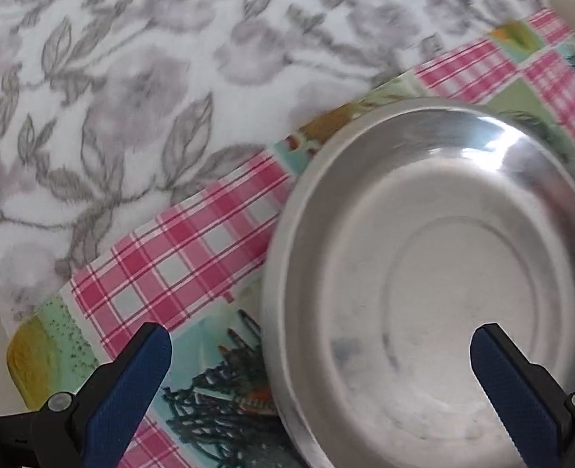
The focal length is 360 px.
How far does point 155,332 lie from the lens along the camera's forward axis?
3.88 inches

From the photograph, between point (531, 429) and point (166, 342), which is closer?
point (531, 429)

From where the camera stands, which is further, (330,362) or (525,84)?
(525,84)

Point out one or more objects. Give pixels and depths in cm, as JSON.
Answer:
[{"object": "steel pan", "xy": [434, 317], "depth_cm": 17.1}, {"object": "counter", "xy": [180, 267], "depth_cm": 15.6}]

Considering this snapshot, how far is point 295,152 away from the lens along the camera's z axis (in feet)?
0.611

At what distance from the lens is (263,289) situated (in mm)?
132

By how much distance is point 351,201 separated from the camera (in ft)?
0.584

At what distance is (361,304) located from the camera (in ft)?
0.550

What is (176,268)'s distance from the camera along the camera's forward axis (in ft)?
0.509

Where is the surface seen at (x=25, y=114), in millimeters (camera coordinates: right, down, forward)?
(-167, -72, 169)

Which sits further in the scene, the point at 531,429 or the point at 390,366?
the point at 390,366

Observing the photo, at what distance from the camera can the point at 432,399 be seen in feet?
0.518

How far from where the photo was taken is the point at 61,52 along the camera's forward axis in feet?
0.607

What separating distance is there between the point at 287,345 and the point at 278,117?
124mm

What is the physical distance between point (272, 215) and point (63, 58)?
0.598ft

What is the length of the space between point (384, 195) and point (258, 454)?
145 mm

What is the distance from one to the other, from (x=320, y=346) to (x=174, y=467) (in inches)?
3.52

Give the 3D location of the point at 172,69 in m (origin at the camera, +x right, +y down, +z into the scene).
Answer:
(-0.071, -0.099, 0.191)
